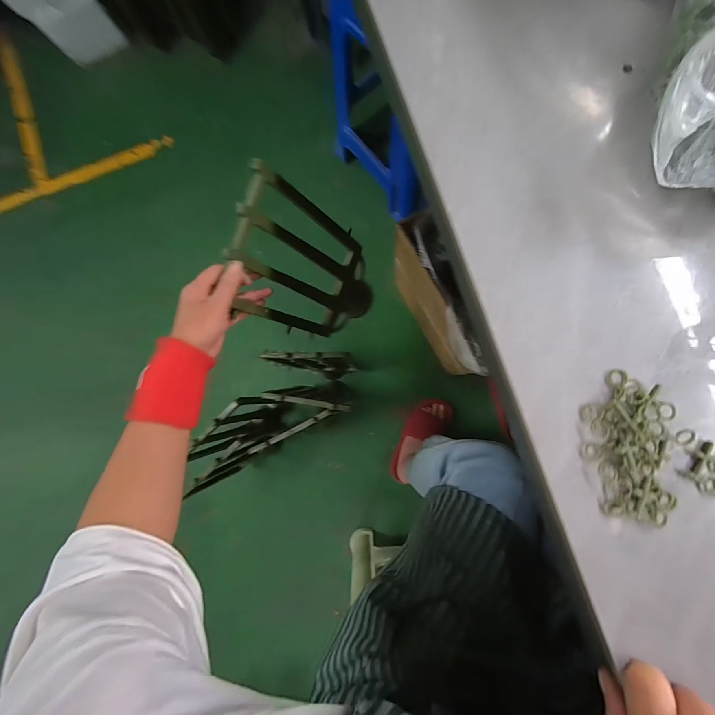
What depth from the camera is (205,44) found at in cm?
107.3

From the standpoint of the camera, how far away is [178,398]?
35.0 cm

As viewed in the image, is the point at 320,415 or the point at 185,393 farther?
the point at 320,415

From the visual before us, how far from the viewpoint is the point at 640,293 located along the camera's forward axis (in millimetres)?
230

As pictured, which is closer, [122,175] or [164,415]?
[164,415]

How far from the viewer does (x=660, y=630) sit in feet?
0.691

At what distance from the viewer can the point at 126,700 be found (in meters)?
0.172

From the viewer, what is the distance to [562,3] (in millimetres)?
259

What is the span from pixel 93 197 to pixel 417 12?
5.776ft

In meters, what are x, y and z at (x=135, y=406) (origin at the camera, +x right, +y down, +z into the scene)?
(-0.232, 0.051, 0.328)

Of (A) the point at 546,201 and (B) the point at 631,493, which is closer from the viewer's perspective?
(B) the point at 631,493

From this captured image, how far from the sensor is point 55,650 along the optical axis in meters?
0.192

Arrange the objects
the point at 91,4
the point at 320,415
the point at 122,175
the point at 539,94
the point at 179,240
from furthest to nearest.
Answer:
the point at 179,240, the point at 122,175, the point at 91,4, the point at 320,415, the point at 539,94

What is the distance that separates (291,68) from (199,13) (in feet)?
0.993

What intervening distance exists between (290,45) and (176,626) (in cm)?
152.5

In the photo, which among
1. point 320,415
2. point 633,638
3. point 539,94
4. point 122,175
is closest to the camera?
point 633,638

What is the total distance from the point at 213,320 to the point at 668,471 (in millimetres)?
437

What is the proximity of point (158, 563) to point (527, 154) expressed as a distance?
47.6cm

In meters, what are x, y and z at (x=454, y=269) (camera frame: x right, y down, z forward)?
(0.081, -0.074, 0.262)

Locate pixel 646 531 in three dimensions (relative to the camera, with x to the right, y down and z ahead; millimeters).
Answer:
(204, 123, 221)

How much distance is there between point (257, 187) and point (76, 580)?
419 millimetres

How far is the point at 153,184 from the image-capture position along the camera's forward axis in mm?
1566

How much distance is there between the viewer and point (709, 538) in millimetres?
217
